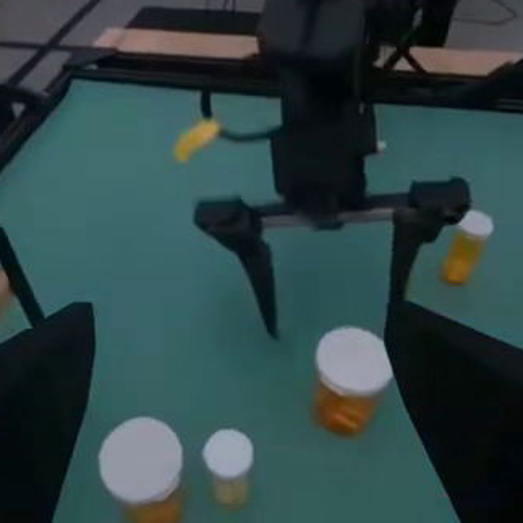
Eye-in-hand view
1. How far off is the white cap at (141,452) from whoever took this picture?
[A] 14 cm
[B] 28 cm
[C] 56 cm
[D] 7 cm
[B] 28 cm
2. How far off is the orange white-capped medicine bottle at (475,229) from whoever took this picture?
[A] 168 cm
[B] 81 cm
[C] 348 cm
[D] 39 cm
[D] 39 cm
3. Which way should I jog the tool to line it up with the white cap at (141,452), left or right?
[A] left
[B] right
[A] left
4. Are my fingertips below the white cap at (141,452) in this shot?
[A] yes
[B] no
[B] no
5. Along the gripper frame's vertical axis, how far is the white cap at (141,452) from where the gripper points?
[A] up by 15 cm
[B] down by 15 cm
[B] down by 15 cm
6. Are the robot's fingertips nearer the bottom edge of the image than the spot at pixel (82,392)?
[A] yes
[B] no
[B] no
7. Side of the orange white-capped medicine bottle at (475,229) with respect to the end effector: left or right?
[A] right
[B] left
[A] right
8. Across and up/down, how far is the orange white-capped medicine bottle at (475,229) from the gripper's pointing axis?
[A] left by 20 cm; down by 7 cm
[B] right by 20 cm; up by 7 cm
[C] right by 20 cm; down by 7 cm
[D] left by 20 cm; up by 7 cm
[C] right by 20 cm; down by 7 cm
